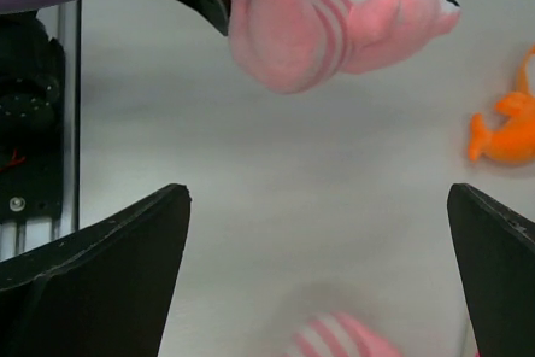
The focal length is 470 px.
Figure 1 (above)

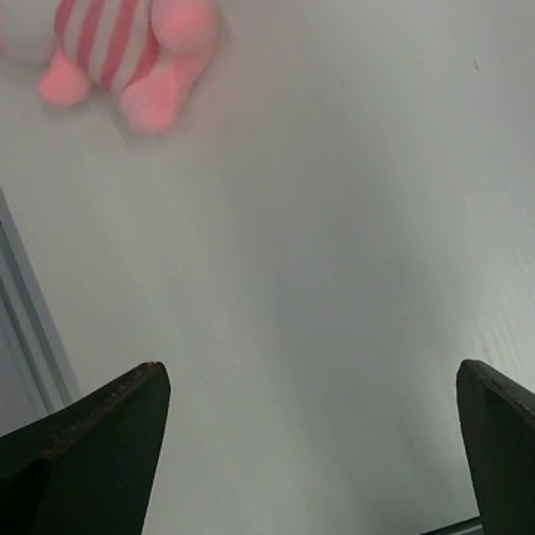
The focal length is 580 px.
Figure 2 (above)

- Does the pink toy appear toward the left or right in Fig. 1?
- right
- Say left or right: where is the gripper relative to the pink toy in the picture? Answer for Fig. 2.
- right
